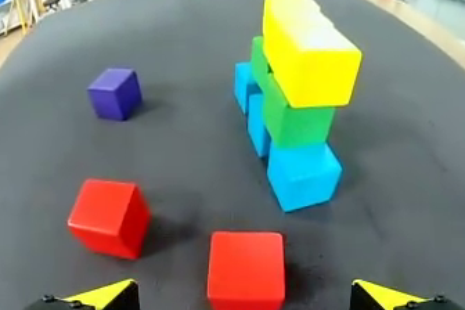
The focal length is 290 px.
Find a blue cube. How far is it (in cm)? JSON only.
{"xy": [306, 172], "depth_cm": 14.8}
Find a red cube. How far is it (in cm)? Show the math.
Position in the image: (248, 269)
Endpoints: (208, 274), (284, 274)
Size in pixels = 284 - 208 = 76 px
Real size ≈ 3.0 cm
Depth = focal length × real size / size in pixels = 290 × 3.0 / 76 = 11.4 cm
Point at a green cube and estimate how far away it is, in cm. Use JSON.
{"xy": [294, 129], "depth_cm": 14.3}
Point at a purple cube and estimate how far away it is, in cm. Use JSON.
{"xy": [115, 94], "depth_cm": 19.1}
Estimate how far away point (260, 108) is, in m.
0.176
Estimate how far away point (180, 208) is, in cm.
16.3
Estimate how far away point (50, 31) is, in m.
0.368
